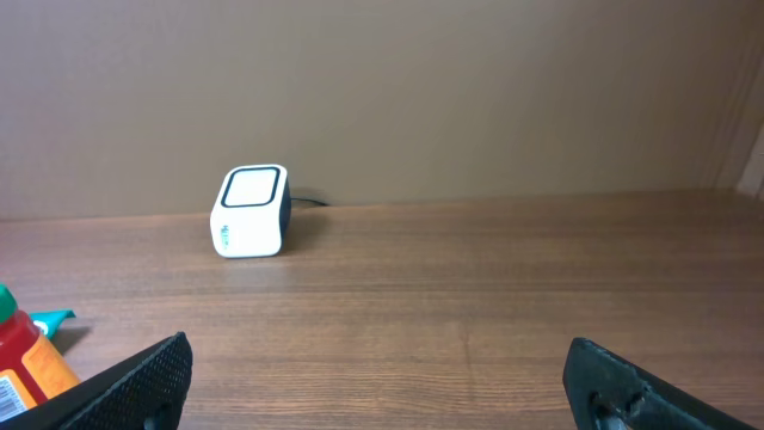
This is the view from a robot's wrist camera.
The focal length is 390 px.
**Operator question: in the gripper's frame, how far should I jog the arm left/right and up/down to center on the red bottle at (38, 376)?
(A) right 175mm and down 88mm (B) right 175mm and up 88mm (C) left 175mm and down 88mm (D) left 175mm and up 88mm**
C

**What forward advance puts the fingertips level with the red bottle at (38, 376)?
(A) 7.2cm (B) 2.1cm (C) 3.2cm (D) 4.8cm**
A

